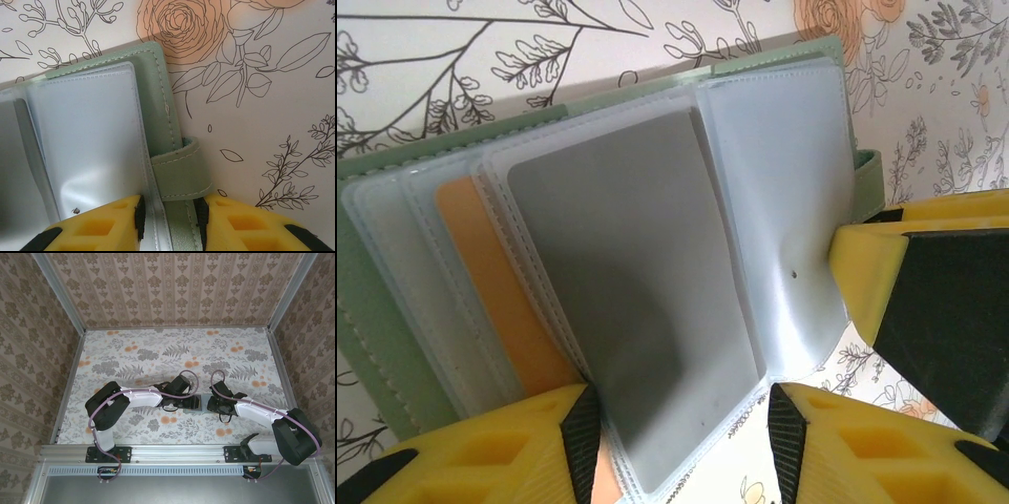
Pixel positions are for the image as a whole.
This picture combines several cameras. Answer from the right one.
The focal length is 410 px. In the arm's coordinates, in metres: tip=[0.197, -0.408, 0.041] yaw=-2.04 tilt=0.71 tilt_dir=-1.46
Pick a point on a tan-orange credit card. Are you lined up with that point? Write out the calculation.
Tan-orange credit card: at (496, 284)
Spot straight below the gripper: (655, 384)
Error right in the image ≈ -0.036 m
Error up in the image ≈ 0.029 m
Image right, in the arm's axes = (cos(yaw), sin(yaw)) = (cos(-2.04), sin(-2.04)) = (-0.452, -0.892)
Image up, in the arm's axes = (-sin(yaw), cos(yaw)) = (0.892, -0.452)
Move = error right * image right + error up * image up = -0.036 * (-0.452, -0.892) + 0.029 * (0.892, -0.452) = (0.042, 0.019) m
Goal = tip + move = (0.197, -0.408) + (0.042, 0.019) = (0.239, -0.389) m
Length of the move = sqrt(0.042^2 + 0.019^2) = 0.046 m
Lined up (within 0.02 m)? 0.046 >= 0.02, so no
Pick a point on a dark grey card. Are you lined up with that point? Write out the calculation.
Dark grey card: at (622, 295)
Spot straight below the gripper: (655, 384)
Error right in the image ≈ -0.009 m
Error up in the image ≈ 0.024 m
Image right, in the arm's axes = (cos(yaw), sin(yaw)) = (cos(-2.04), sin(-2.04)) = (-0.452, -0.892)
Image up, in the arm's axes = (-sin(yaw), cos(yaw)) = (0.892, -0.452)
Move = error right * image right + error up * image up = -0.009 * (-0.452, -0.892) + 0.024 * (0.892, -0.452) = (0.025, -0.003) m
Goal = tip + move = (0.197, -0.408) + (0.025, -0.003) = (0.222, -0.411) m
Length of the move = sqrt(0.025^2 + (-0.003)^2) = 0.025 m
Lined up (within 0.02 m)? 0.025 >= 0.02, so no
